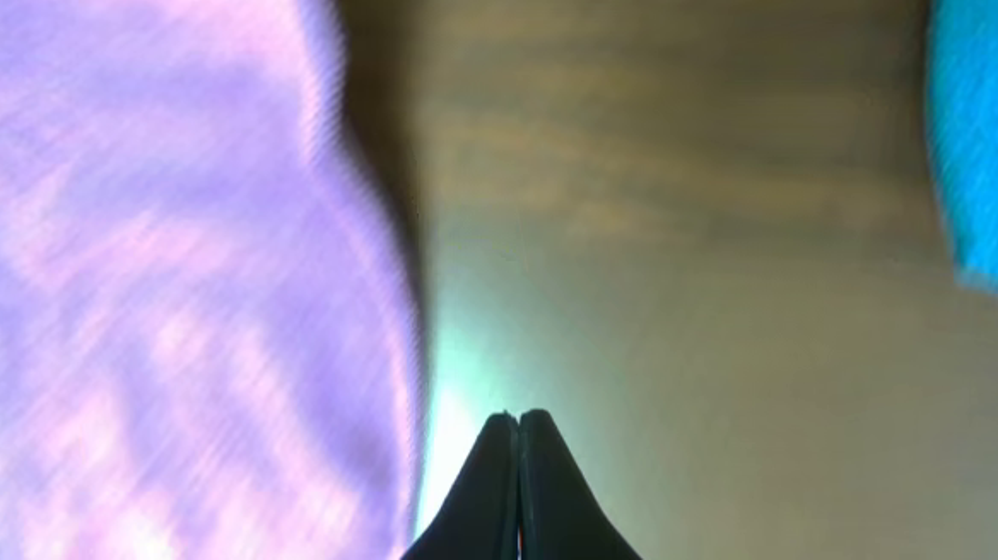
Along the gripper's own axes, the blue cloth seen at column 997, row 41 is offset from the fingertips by 0.128 m right, 0.061 m up and 0.085 m forward.
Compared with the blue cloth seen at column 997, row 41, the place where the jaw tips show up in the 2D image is lower.
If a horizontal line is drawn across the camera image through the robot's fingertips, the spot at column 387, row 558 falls below it.
